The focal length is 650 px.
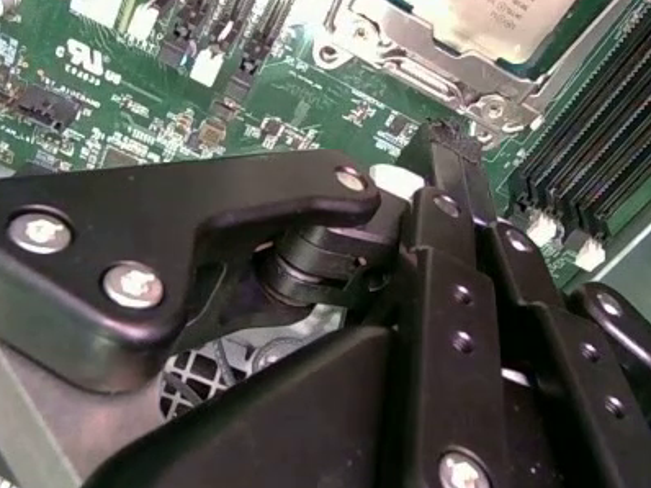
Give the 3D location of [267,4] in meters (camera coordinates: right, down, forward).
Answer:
(-0.016, -0.068, 0.182)

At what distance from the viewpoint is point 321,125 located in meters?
0.209

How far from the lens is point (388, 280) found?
0.364 feet

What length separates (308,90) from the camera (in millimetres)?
202

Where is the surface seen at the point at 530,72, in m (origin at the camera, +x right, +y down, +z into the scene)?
(0.061, -0.051, 0.185)

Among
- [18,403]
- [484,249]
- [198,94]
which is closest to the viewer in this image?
[18,403]

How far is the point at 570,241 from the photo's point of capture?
20.2 cm

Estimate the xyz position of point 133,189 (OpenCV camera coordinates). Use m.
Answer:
(-0.025, -0.007, 0.089)

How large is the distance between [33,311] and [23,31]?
0.162m

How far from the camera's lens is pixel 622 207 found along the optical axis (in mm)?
210

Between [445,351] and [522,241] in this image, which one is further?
[522,241]

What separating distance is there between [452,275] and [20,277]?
0.058 m

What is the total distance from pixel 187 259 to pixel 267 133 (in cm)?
13.7

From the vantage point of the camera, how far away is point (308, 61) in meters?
0.195

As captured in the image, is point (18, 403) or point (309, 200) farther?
point (309, 200)

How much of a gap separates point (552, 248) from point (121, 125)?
15.5 cm

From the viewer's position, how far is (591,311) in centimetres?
11.7

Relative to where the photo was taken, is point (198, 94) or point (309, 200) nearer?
point (309, 200)

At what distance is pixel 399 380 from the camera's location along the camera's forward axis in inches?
3.11

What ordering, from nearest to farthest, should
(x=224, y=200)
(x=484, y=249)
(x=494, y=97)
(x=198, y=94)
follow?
(x=224, y=200) < (x=484, y=249) < (x=494, y=97) < (x=198, y=94)

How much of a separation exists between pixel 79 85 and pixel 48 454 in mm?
167

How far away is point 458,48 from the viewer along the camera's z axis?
0.588ft

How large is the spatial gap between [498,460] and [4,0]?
0.188 m
